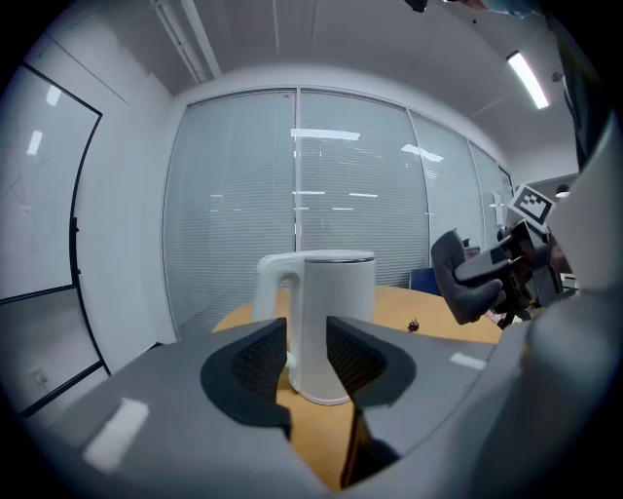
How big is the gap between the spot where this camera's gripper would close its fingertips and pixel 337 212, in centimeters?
93.4

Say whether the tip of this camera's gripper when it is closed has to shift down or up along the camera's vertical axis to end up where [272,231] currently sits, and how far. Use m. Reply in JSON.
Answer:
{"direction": "up", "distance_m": 0.159}

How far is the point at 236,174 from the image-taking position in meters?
0.914

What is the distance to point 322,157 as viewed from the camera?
3.156 feet

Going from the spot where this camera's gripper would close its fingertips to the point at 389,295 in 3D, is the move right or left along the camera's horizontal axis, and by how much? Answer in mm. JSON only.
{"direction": "right", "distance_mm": 407}

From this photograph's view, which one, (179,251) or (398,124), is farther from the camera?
(398,124)

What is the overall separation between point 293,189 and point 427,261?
122.5 cm

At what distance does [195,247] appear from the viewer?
2.942 feet

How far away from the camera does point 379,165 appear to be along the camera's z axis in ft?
3.269

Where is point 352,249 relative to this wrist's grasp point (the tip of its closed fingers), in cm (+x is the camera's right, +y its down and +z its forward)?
(28.5, -4.3, 88.5)

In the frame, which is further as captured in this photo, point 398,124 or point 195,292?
point 398,124

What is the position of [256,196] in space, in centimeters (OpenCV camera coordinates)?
(-36.7, -34.7, 93.2)

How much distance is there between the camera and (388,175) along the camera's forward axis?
1.004m

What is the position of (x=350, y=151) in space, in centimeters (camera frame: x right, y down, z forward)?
(30.5, -72.7, 97.7)

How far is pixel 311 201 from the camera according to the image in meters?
0.965

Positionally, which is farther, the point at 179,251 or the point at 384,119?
the point at 384,119

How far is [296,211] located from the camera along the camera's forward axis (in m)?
0.955

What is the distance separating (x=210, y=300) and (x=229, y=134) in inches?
50.16

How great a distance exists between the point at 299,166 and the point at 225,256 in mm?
810

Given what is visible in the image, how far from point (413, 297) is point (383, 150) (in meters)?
1.108

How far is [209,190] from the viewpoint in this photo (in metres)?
0.898

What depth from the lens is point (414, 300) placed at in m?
0.599

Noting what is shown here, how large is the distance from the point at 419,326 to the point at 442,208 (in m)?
1.238

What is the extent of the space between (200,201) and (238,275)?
2.012ft

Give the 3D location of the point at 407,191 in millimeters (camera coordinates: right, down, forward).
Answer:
(781, -452, 1019)
